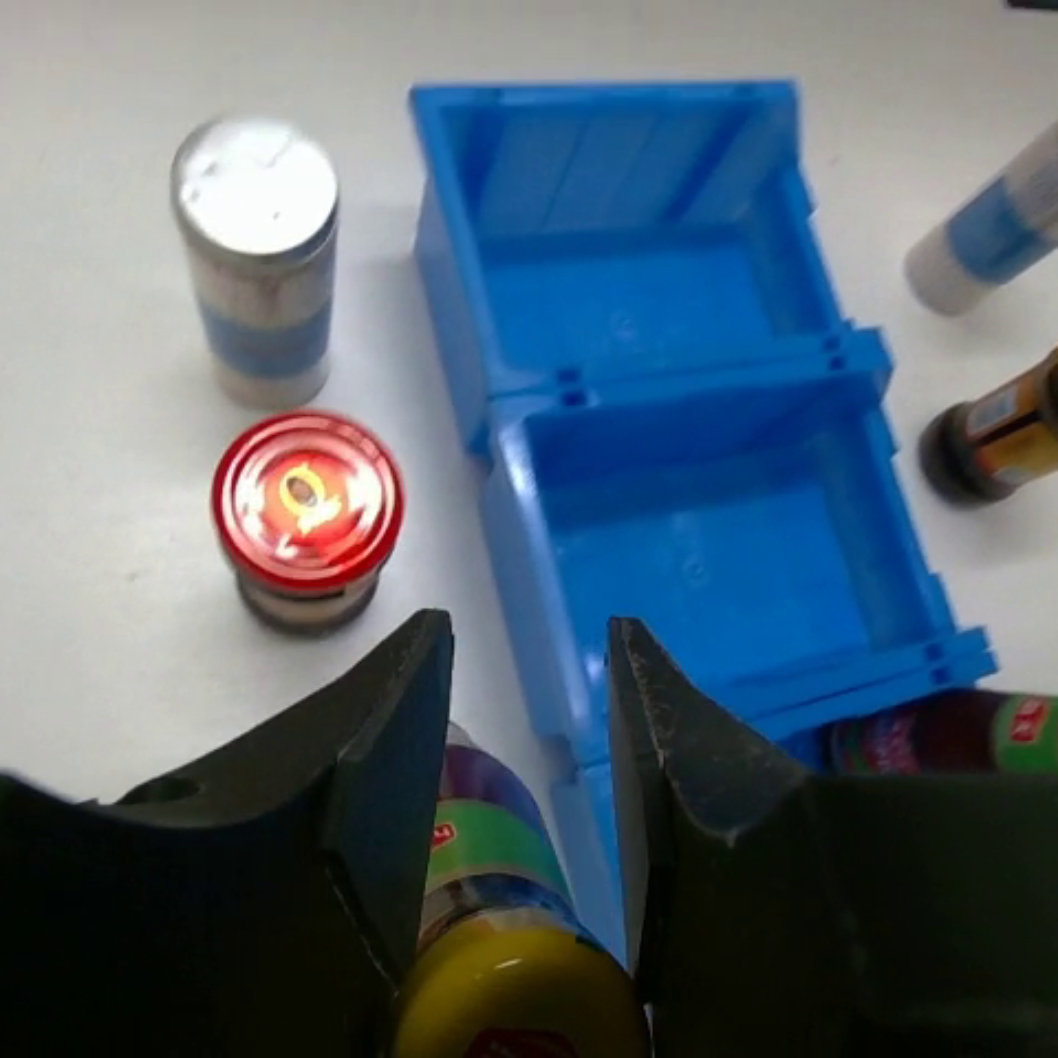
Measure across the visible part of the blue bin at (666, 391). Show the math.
True size ≈ 22.9 cm
Edge pixels: (485, 528), (886, 426)
Apparent size = √((886 − 485)² + (528 − 426)²) = 414 px
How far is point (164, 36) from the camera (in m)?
0.479
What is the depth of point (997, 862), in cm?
3.1
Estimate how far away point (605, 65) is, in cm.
55.8
